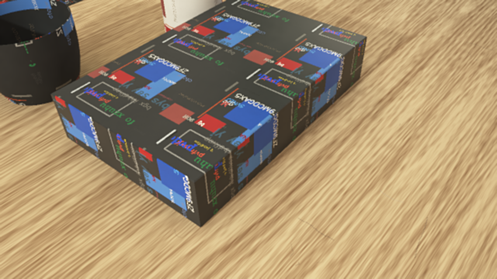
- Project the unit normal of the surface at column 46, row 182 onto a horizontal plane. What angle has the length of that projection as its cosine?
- Approx. 90°
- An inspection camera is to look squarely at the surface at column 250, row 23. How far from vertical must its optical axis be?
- Approx. 0°
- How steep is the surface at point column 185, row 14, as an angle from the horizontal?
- Approx. 90°
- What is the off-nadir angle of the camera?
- Approx. 48°
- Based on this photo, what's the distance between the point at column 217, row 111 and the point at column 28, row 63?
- Approx. 197 mm
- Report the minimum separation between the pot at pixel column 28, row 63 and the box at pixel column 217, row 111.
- Approx. 49 mm
